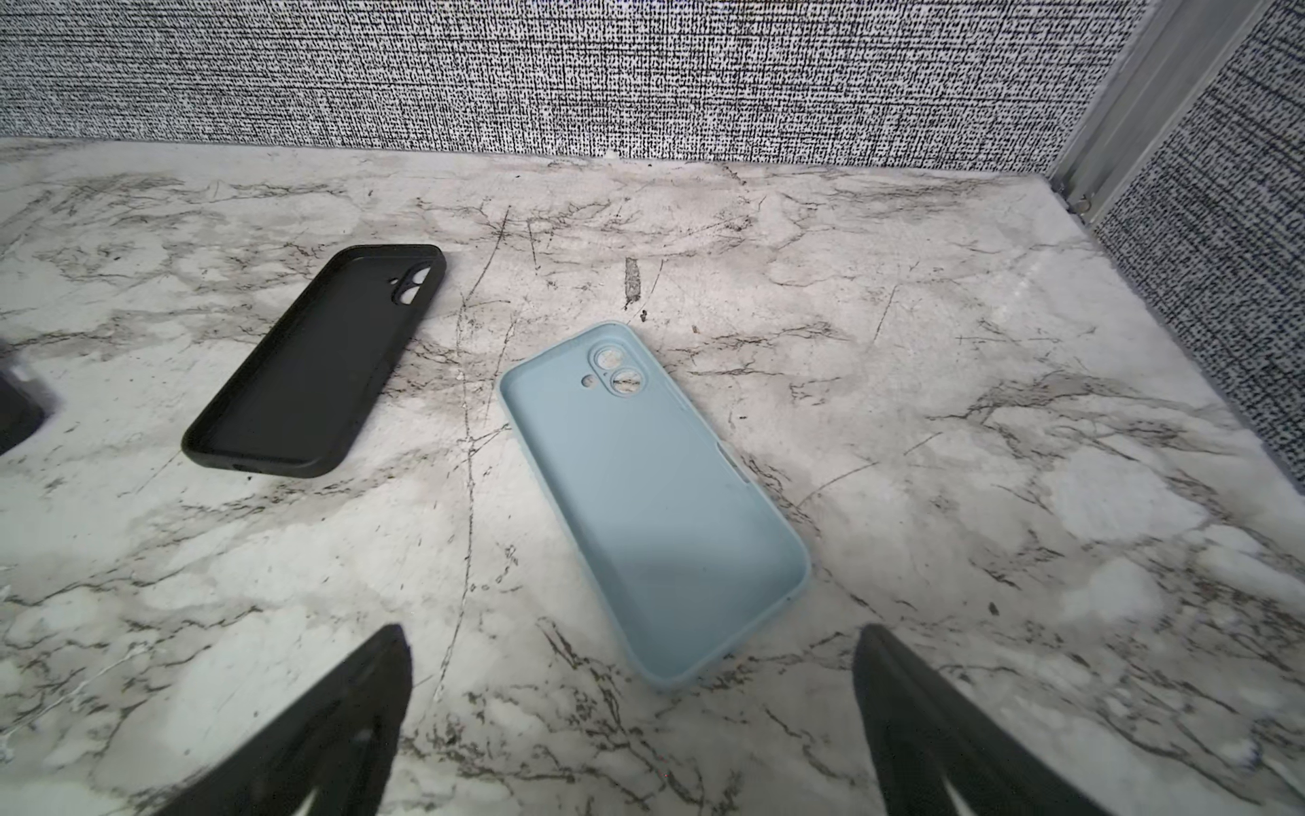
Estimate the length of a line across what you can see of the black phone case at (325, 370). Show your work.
True size ≈ 15.5 cm
Edge pixels: (242, 471), (430, 245)
Apparent size = √((430 - 242)² + (471 - 245)²) = 294 px
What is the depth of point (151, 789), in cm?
13.7
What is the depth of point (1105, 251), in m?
0.289
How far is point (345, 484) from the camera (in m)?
0.200
